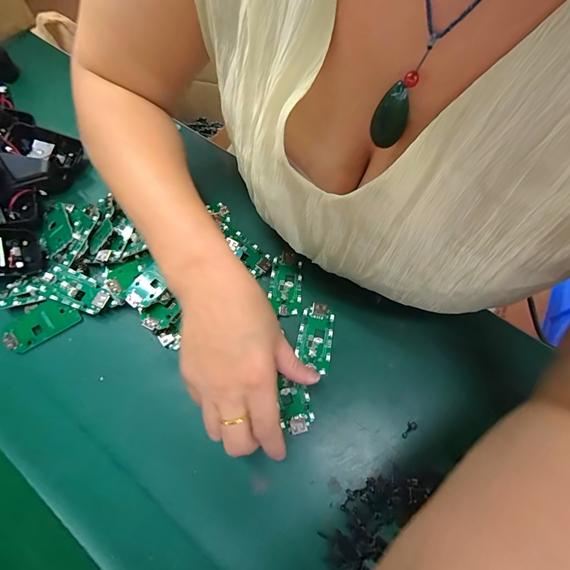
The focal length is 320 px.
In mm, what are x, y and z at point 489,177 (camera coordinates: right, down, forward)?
(87, -46, 138)

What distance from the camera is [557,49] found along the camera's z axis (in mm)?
105

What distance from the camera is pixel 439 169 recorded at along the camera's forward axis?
143mm

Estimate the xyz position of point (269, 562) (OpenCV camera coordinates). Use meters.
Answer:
(-0.011, 0.196, 0.228)

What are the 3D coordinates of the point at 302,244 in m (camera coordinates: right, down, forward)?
(0.012, -0.029, 0.228)

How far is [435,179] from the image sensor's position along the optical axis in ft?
0.48

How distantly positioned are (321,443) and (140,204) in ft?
0.75

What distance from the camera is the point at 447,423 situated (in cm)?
26.6

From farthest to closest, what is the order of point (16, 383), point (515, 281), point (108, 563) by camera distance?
point (16, 383), point (108, 563), point (515, 281)

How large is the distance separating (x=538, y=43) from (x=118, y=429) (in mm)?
333

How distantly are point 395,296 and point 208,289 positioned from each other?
129 millimetres

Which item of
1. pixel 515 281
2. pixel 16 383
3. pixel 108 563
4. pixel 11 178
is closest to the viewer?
pixel 515 281

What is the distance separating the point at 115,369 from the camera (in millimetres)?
283

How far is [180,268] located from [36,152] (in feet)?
0.93

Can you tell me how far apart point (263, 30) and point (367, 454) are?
0.936 ft

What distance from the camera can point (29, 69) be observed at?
0.46 m

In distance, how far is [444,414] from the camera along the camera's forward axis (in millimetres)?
269

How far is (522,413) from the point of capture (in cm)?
20.8

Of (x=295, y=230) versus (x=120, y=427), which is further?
(x=120, y=427)

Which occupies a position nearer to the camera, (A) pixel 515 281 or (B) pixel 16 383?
(A) pixel 515 281

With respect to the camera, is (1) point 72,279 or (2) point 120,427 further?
(1) point 72,279

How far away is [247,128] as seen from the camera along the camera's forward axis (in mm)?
198

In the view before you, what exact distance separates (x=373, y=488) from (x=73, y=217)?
1.210 ft
